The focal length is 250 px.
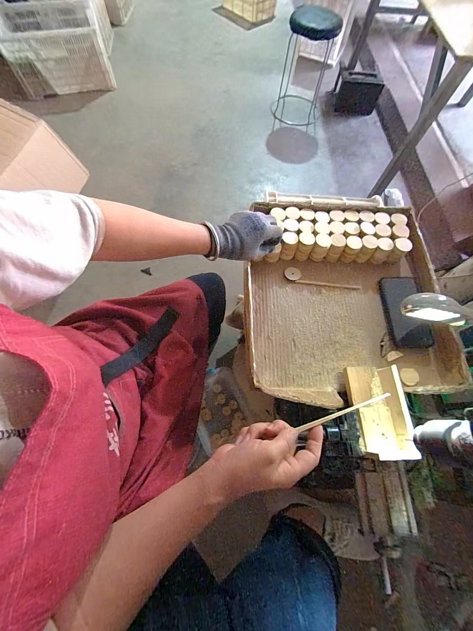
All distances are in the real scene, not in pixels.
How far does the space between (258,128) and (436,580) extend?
236.2 centimetres

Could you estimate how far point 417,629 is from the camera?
2.130 ft

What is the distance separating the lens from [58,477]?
0.21 meters

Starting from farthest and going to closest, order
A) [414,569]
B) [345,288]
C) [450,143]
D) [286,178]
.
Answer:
[450,143] > [286,178] > [414,569] > [345,288]

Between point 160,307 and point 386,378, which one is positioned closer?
point 386,378

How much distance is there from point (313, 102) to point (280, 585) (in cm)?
258.8

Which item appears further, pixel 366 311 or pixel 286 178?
pixel 286 178

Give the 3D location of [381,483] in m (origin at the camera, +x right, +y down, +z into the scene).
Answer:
(0.253, 0.293, 0.442)

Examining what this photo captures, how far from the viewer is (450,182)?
1.45m

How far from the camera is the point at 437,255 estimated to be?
1331mm

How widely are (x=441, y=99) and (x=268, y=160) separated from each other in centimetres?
86.9

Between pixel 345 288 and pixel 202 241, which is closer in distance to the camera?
pixel 202 241

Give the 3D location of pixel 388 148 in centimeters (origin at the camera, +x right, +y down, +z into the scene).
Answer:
(105.1, -115.2, 175.4)

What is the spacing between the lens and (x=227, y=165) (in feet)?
5.16

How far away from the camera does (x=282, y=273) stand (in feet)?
1.88

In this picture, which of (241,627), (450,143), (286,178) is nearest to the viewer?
(241,627)

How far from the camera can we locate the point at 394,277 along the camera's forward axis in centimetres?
57.0

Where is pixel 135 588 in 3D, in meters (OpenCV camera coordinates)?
(-0.104, 0.279, 0.259)

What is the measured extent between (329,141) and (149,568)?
2216 mm

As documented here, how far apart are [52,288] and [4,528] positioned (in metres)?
0.22

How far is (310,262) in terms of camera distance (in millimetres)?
580

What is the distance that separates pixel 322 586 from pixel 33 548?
43.6 centimetres

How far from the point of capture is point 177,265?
128.6cm
